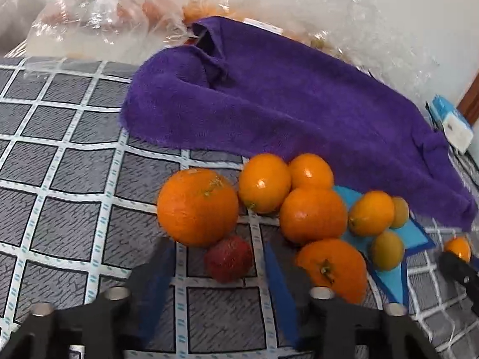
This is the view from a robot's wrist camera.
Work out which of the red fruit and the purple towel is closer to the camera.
The red fruit, by the look of it.
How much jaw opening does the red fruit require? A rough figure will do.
Around 1 inch, I'd say.
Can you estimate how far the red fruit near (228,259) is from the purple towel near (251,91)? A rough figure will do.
7 inches or so.
